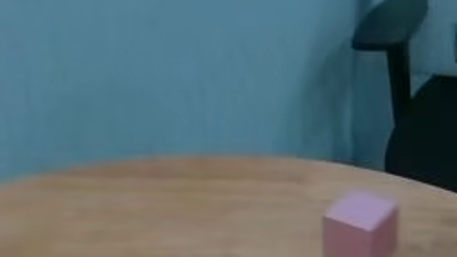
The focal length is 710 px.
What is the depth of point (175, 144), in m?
0.87
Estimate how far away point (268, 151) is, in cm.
110.9
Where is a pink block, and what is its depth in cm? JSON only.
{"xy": [358, 227], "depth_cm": 37.2}
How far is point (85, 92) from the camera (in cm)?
70.8
